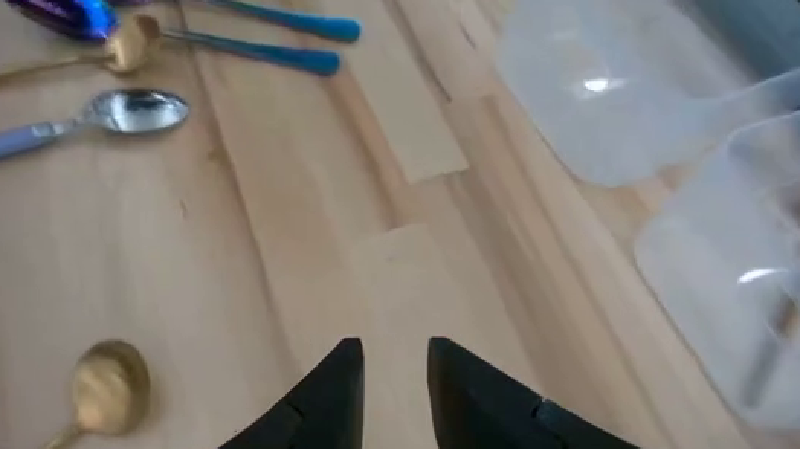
### Suppose the gold spoon near <112, 384> and the iridescent spoon near <339, 29> were shifted, keeping their distances from the camera, so it looked straight through both. Which would be at the back, the iridescent spoon near <339, 29> or the gold spoon near <112, 384>?
1. the iridescent spoon
2. the gold spoon
1

### If the gripper moved right, as seen from its wrist camera, would that carry it toward the gold spoon near <112, 384>?
1. no
2. yes
1

### Which would survive longer if the image were gradually cropped from the right: the gold spoon near <112, 384> or the iridescent spoon near <339, 29>?
1. the gold spoon
2. the iridescent spoon
1

